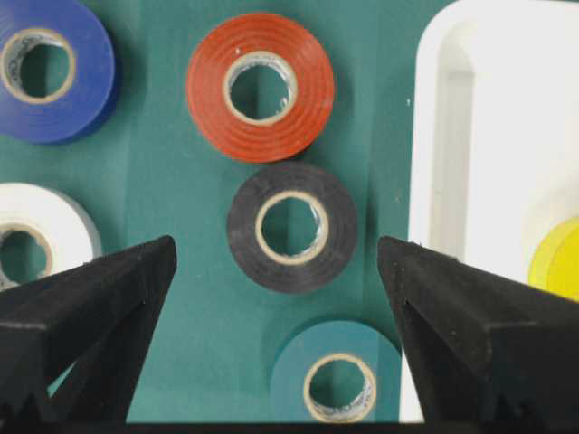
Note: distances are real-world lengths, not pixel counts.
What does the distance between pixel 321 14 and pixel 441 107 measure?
75 mm

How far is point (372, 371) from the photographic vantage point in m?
0.294

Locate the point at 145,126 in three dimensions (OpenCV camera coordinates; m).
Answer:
(-0.070, -0.049, 0.293)

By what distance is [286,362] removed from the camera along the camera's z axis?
0.290 meters

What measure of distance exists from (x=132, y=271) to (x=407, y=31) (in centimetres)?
22.5

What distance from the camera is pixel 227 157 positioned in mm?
297

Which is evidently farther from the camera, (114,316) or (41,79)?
(41,79)

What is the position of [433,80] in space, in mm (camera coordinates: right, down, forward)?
(66, -64, 262)

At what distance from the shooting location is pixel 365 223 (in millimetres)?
303

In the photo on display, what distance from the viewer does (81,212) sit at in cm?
28.5

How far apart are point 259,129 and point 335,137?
0.139 ft

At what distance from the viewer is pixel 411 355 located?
127mm

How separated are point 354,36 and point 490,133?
86 mm

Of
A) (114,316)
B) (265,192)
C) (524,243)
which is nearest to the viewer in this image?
(114,316)

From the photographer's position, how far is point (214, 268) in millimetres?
301

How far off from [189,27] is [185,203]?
8.7 centimetres

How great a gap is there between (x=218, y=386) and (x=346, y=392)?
6.7 centimetres

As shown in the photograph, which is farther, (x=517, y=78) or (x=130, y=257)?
(x=517, y=78)

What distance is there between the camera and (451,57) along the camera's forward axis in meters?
0.282

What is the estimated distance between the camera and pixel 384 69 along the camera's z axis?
29.6 centimetres

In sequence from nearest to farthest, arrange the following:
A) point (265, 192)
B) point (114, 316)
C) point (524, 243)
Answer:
point (114, 316), point (265, 192), point (524, 243)

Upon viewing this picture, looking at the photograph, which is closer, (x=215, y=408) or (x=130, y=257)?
(x=130, y=257)

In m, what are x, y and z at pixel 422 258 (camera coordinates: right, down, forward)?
(0.029, 0.007, 0.124)
